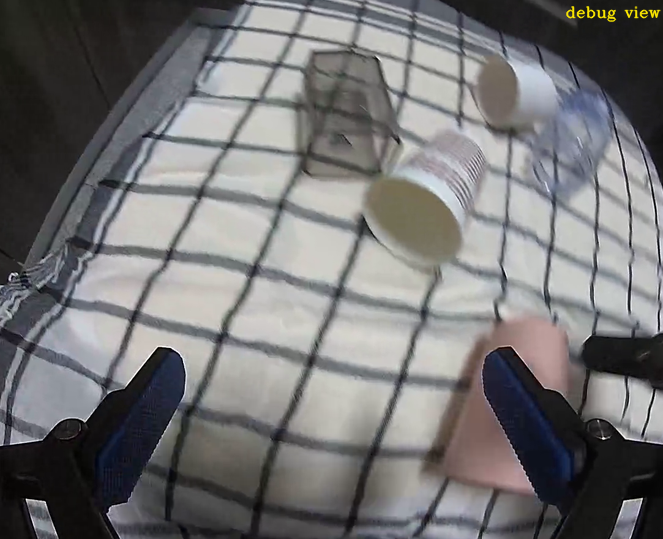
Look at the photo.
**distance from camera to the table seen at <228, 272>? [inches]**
It's roughly 9.7 inches from the lens.

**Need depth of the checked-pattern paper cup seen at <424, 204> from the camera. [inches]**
Estimated at 8.7 inches.

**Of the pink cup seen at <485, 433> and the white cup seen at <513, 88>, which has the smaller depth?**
That's the pink cup.

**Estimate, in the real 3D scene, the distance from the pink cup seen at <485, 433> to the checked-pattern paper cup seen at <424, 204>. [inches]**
About 5.5 inches apart.

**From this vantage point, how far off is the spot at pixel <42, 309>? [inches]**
Roughly 8.2 inches from the viewpoint.

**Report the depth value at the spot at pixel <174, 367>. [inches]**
The spot at pixel <174, 367> sits about 4.1 inches away.

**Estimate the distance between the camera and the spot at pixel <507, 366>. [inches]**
It's roughly 3.8 inches from the lens.

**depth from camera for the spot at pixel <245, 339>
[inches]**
The spot at pixel <245, 339> sits about 9.2 inches away.

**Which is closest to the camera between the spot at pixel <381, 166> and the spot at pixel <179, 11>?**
The spot at pixel <381, 166> sits closer.

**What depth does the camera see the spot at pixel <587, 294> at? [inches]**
The spot at pixel <587, 294> sits about 11.3 inches away.

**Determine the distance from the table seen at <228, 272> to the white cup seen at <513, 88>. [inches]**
Estimated: 11.2 inches.

